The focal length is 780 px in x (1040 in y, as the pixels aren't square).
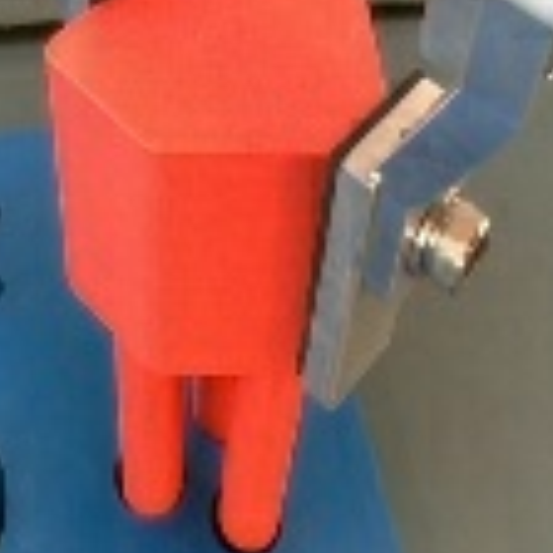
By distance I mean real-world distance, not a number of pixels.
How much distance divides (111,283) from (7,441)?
0.078 metres

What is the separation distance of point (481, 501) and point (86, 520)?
0.141 metres

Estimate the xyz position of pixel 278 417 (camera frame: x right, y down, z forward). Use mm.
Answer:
(0, 22, 160)

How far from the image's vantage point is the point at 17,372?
0.685ft

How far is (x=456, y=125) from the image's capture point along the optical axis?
107 millimetres

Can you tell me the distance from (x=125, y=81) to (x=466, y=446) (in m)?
0.189

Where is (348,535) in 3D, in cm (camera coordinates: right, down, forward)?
(1.8, 5.0, 19.7)

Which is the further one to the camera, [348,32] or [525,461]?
[525,461]

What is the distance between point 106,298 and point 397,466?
0.154 m

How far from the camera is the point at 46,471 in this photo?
0.195m

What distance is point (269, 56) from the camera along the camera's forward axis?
0.134 metres

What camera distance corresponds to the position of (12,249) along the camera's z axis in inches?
9.11

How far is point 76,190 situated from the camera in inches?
5.36

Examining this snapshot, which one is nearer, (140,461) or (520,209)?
(140,461)

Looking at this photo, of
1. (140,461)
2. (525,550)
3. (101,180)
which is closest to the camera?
(101,180)

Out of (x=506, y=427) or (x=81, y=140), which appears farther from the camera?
(x=506, y=427)

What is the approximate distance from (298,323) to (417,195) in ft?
0.104

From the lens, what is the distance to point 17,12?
0.358m

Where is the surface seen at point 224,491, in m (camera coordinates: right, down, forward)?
(-0.012, 0.038, 0.179)

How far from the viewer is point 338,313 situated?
12.8cm

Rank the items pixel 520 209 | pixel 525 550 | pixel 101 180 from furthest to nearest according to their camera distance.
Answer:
1. pixel 520 209
2. pixel 525 550
3. pixel 101 180

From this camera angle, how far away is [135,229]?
0.127m
